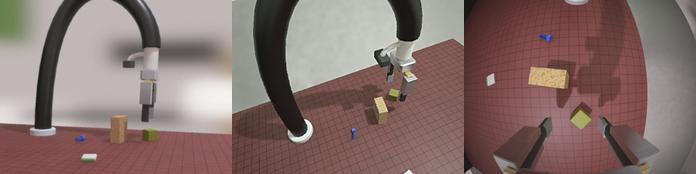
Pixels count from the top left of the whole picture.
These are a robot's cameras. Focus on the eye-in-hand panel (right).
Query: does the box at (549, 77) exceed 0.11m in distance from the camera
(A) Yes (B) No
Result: (A) Yes
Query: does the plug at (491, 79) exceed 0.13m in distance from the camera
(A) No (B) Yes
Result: (B) Yes
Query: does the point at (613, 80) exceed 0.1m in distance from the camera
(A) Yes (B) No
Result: (A) Yes
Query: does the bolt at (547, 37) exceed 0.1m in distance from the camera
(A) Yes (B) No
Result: (A) Yes
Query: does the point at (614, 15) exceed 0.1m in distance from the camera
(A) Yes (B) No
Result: (A) Yes
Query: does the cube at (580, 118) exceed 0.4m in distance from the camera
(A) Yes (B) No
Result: (B) No
